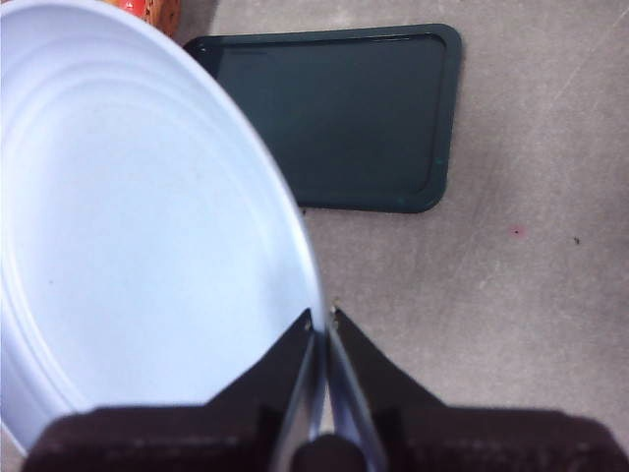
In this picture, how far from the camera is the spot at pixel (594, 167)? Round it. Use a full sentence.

Relative to the camera, the spot at pixel (594, 167) sits at a depth of 31 cm.

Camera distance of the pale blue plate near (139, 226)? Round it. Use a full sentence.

The pale blue plate near (139, 226) appears at a camera distance of 17 cm.

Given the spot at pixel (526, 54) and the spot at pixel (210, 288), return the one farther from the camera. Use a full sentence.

Of the spot at pixel (526, 54) and the spot at pixel (210, 288), the one farther from the camera is the spot at pixel (526, 54).

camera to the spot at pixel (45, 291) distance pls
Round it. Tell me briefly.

The spot at pixel (45, 291) sits 19 cm from the camera.

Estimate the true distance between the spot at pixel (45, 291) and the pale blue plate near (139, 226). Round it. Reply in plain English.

Straight-line distance, the spot at pixel (45, 291) to the pale blue plate near (139, 226): 6 cm.

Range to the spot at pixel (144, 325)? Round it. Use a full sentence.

The z-distance from the camera to the spot at pixel (144, 325) is 18 cm.

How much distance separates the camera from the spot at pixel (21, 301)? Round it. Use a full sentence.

The camera is separated from the spot at pixel (21, 301) by 20 cm.

